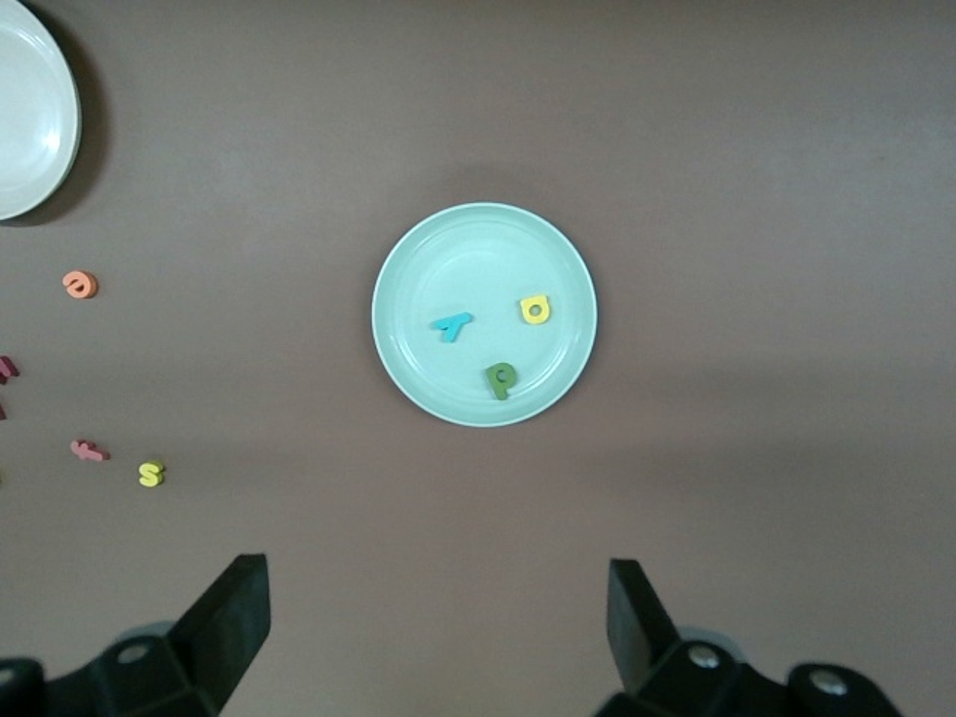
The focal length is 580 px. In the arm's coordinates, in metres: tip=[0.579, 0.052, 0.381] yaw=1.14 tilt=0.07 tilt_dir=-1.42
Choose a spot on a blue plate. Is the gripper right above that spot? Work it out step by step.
Blue plate: pixel (480, 357)
Where the gripper would land: (489, 362)
Gap right in the picture ≈ -0.009 m
Gap up in the picture ≈ 0.005 m
Picture right, in the arm's axes = (cos(yaw), sin(yaw)) = (cos(1.14), sin(1.14)) = (0.418, 0.909)
Picture up, in the arm's axes = (-sin(yaw), cos(yaw)) = (-0.909, 0.418)
Move = gap right * picture right + gap up * picture up = -0.009 * (0.418, 0.909) + 0.005 * (-0.909, 0.418) = (-0.008, -0.006) m
Goal = tip + move = (0.579, 0.052) + (-0.008, -0.006) = (0.571, 0.046) m
Length of the move = sqrt((-0.008)^2 + (-0.006)^2) = 0.010 m
Lined up (within 0.02 m)? 0.010 < 0.02, so yes
